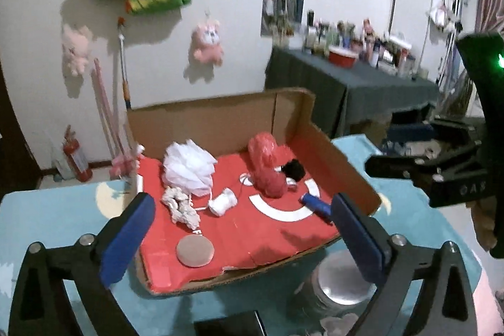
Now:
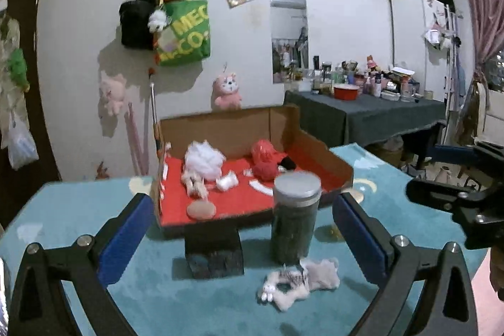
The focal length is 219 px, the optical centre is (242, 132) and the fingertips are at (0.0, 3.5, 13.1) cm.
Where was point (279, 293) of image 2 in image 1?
out of view
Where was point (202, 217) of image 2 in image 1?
[197, 262]
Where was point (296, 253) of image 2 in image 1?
[316, 313]
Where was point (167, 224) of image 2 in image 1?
[155, 291]
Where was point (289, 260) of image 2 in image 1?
[308, 318]
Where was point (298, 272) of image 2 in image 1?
[319, 334]
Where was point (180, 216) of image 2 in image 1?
[168, 262]
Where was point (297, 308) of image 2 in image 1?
out of view
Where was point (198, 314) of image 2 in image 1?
out of view
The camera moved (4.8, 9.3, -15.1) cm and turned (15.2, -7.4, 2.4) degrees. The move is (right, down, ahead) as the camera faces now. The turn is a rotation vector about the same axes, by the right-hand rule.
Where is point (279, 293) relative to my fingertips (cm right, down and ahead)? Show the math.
Same point in image 1: out of view, so can't triangulate
Estimated depth ~ 20.5 cm
Right of the camera ~ 4.4 cm
Down from the camera ~ 19.2 cm
From the fingertips = (right, down, depth) - fingertips = (4.4, 19.2, 20.5) - (0.0, 3.5, 13.1) = (4.4, 15.7, 7.4) cm
Would the fingertips close on that exact spot? no
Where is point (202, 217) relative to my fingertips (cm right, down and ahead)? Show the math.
Same point in image 1: (197, 262)
Lens distortion: too large to triangulate
Estimated depth ~ 35.2 cm
Right of the camera ~ -6.8 cm
Down from the camera ~ 14.6 cm
From the fingertips = (right, down, depth) - fingertips = (-6.8, 14.6, 35.2) - (0.0, 3.5, 13.1) = (-6.8, 11.1, 22.1) cm
Would the fingertips close on that exact spot? no
